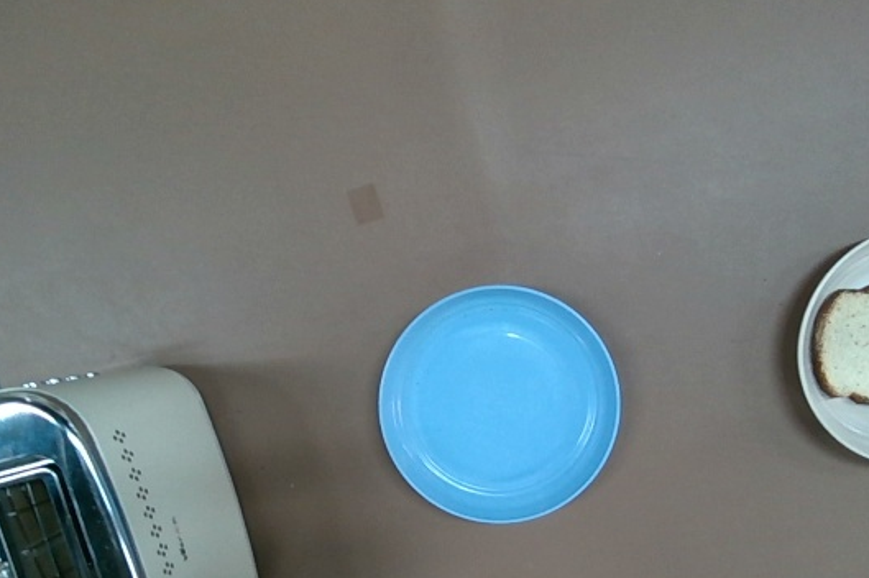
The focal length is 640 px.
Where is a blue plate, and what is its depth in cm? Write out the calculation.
Pixel: (500, 383)
Opposite edges: (380, 404), (620, 404)
Span in the image = 620 − 380 = 240 px
Physical span ≈ 19.9 cm
Depth = focal length × physical span ÷ span in the image = 640 × 19.9 ÷ 240 = 53.1 cm
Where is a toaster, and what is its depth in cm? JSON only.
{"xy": [91, 481], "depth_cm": 37.6}
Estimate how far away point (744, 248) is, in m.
0.53
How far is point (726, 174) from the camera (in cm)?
52.5
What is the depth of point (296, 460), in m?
0.56
